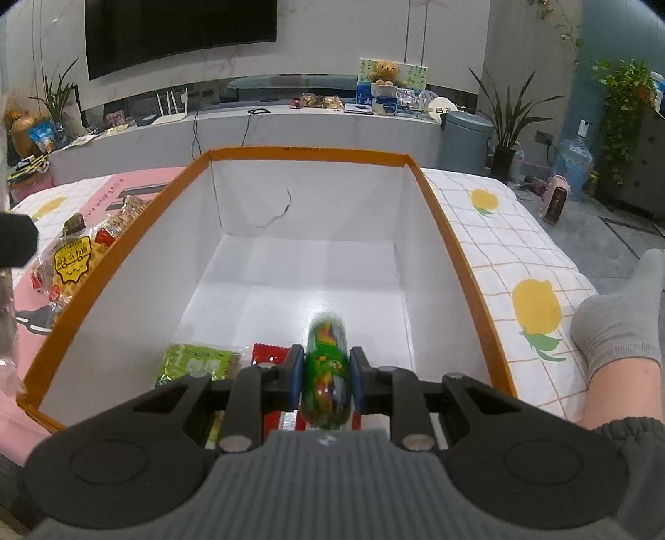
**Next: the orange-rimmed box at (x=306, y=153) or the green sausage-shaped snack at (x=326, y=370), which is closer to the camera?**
That's the green sausage-shaped snack.

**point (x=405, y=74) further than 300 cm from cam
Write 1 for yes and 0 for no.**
0

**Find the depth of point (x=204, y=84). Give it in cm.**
The depth is 138.8 cm.

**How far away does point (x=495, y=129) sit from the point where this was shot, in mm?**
Around 1442 mm.

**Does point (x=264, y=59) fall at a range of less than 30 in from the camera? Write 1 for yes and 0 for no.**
0

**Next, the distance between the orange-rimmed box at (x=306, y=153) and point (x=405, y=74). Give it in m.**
1.532 m

